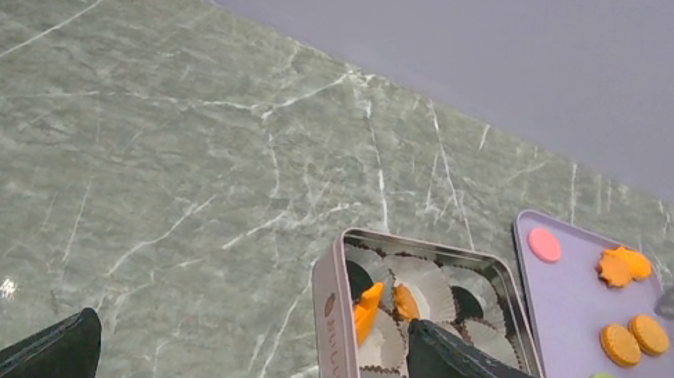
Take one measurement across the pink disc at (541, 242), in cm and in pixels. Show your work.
Actual size ≈ 4.6 cm
Edge pixels: (530, 231), (559, 259)
Apparent size = sqrt((559 - 530)^2 + (259 - 231)^2) = 40 px
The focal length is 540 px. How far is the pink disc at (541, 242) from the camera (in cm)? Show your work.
Distance = focal length * actual size / apparent size = 540 * 4.6 / 40 = 62.1 cm
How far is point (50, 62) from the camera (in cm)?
50.8
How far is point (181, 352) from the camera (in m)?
0.411
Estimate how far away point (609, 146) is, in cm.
74.5
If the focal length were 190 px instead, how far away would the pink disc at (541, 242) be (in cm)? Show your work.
Distance = focal length * actual size / apparent size = 190 * 4.6 / 40 = 21.8 cm
